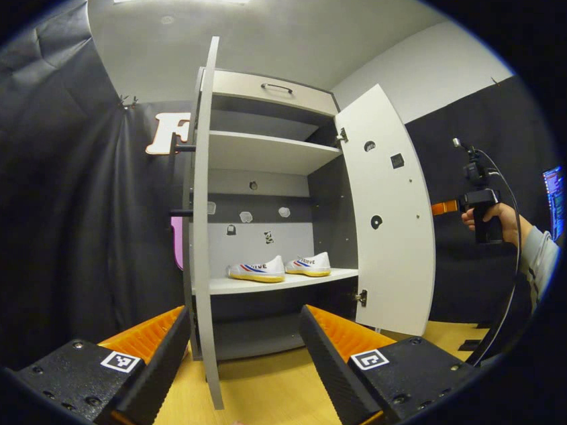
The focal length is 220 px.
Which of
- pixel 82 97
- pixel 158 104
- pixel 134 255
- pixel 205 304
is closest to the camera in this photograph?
pixel 205 304

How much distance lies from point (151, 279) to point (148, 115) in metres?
0.97

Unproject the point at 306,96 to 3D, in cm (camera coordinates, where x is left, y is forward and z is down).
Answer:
(-10.9, 69.9, -48.9)

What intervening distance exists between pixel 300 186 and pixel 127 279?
86.7 cm

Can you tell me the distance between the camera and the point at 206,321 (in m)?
0.18

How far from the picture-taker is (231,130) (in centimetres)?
78.1

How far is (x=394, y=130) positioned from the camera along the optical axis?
0.48 metres

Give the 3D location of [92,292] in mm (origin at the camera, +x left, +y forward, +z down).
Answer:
(702, 513, 355)

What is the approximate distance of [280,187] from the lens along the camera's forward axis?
84.2 cm

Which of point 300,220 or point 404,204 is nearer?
point 404,204

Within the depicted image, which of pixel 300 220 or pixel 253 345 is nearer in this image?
pixel 253 345

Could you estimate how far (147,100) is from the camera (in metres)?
0.90

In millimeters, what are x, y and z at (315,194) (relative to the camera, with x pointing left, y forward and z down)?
(-129, 857, -84)

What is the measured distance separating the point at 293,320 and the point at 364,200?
465mm

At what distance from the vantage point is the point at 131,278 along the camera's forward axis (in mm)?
696

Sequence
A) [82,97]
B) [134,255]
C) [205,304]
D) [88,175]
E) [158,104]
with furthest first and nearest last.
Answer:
[158,104] → [134,255] → [88,175] → [82,97] → [205,304]

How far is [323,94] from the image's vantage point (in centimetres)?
74.1

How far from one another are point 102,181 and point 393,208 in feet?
3.52

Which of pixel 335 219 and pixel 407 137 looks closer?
pixel 407 137

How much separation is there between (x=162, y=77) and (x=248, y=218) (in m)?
1.19

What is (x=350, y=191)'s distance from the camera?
656 mm

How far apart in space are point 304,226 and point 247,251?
0.842 feet

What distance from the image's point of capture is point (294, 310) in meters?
0.72
